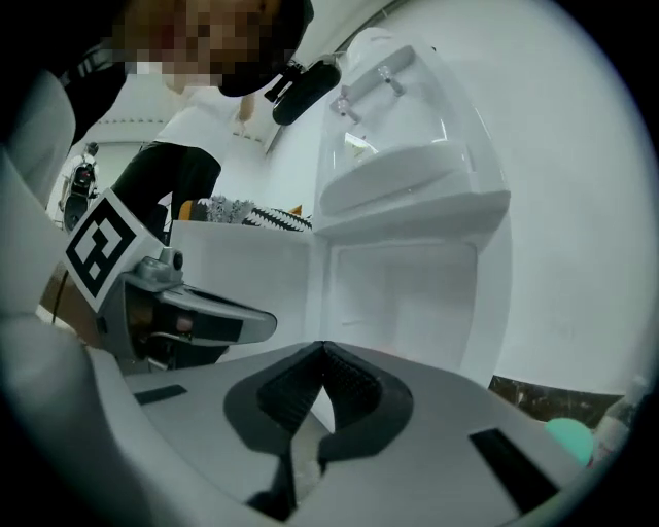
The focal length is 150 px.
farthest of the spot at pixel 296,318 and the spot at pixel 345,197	The spot at pixel 296,318
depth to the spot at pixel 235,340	10.3 cm
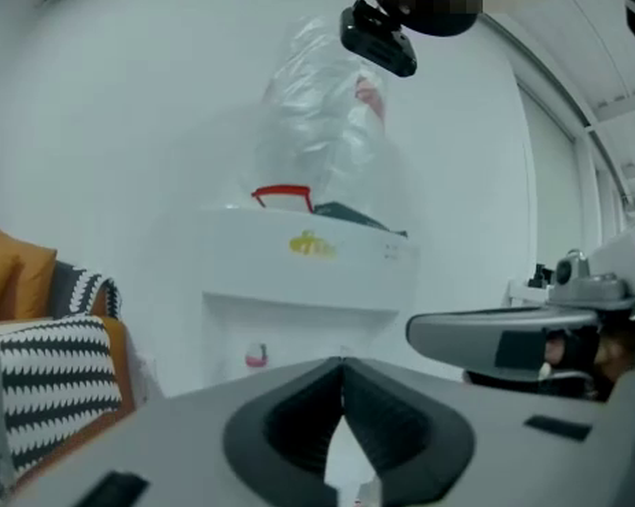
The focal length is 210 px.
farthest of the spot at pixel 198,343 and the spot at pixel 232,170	The spot at pixel 232,170
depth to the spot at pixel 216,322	29.6 cm
